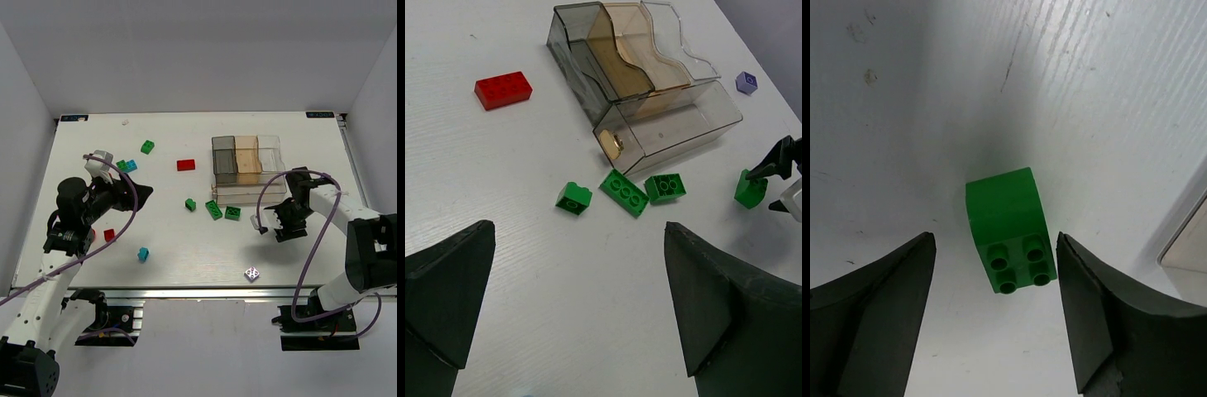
lateral correction for the containers at <640, 73> - right
forward gap from the fingertips along the tool axis to the containers at <640, 73> - 338 mm
